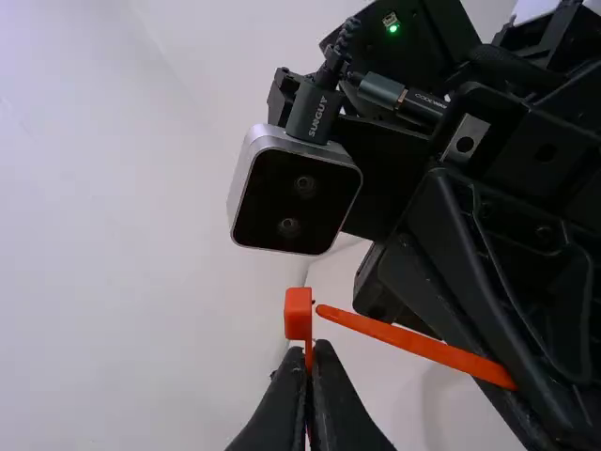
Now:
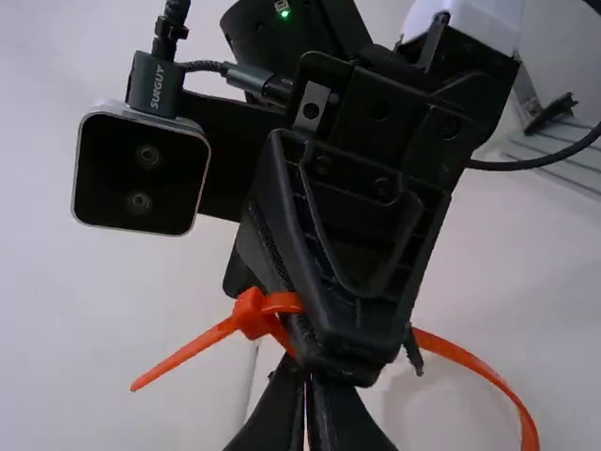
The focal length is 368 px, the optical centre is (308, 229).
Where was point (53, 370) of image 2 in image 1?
[121, 314]
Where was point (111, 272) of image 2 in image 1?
[171, 231]
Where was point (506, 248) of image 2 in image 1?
hidden
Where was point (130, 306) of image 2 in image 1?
[185, 265]
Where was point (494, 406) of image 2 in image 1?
hidden
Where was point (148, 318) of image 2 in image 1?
[201, 278]
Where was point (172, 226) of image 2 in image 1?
moved
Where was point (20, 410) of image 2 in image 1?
[94, 343]
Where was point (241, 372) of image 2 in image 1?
[279, 341]
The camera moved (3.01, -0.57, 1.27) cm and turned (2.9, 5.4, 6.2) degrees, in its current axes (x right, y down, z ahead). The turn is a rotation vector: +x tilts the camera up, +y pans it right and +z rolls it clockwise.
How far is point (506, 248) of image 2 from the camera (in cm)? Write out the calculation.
Match in image 1: hidden, so can't triangulate
Estimated depth ≈ 58.8 cm
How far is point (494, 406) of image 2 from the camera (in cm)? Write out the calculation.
Match in image 1: hidden, so can't triangulate
Estimated depth ≈ 39.6 cm
